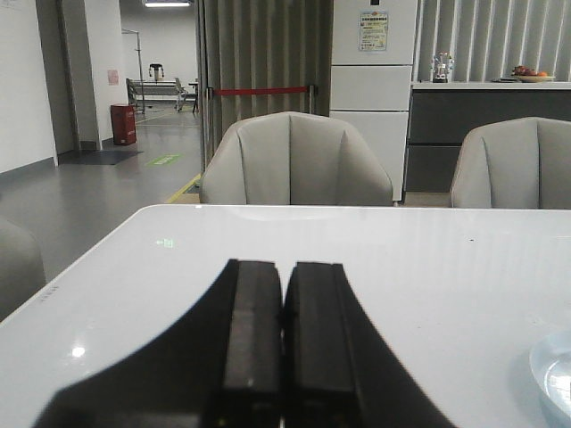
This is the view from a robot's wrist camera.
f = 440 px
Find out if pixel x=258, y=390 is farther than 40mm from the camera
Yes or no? Yes.
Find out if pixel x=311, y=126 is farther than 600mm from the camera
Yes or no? Yes.
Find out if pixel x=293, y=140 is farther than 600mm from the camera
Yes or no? Yes.
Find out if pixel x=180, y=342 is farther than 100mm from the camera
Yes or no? No.
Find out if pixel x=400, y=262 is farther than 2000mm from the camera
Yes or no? No.
